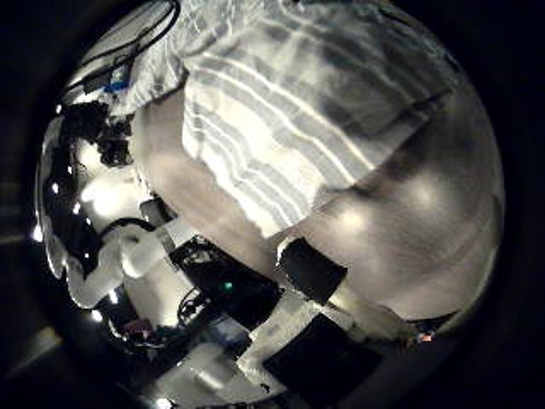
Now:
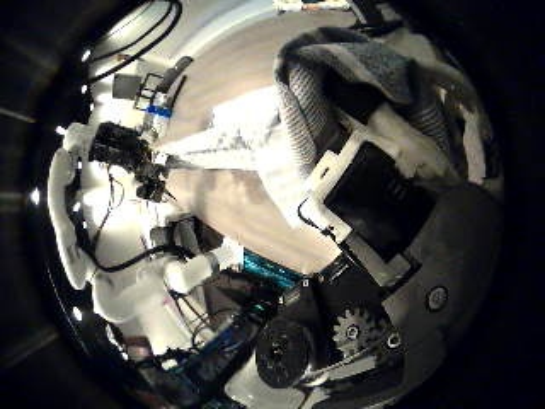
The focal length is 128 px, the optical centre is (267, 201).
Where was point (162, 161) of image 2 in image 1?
moved
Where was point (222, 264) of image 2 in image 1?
[177, 241]
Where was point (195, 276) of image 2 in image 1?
[144, 260]
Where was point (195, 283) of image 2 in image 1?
[146, 267]
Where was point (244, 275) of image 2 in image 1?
[211, 248]
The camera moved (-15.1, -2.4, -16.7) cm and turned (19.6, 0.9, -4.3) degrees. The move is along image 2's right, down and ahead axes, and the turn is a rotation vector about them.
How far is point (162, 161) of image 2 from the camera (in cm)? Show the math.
Match in image 1: it moved, so can't triangulate
Estimated depth ≈ 26.8 cm
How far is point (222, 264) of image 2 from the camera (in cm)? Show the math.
Match in image 1: (177, 241)
Lens distortion: too large to triangulate
Estimated depth ≈ 47.7 cm
